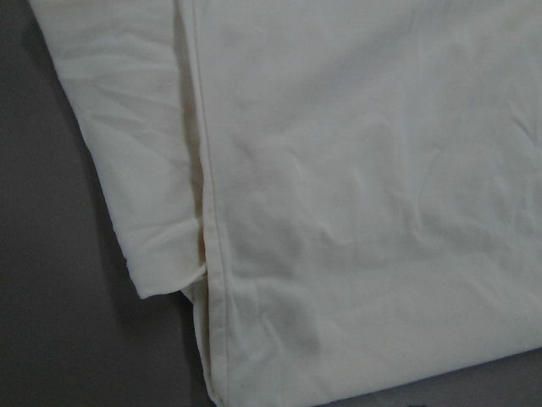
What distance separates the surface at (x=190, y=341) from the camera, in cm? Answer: 17.3cm.
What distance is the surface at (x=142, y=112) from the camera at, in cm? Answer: 17.4cm.
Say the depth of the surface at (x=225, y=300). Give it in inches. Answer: 6.8in.
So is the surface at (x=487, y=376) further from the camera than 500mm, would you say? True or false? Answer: False.
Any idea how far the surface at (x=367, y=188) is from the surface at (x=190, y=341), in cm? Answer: 11.0cm.
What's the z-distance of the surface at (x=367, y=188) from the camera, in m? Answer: 0.197m.
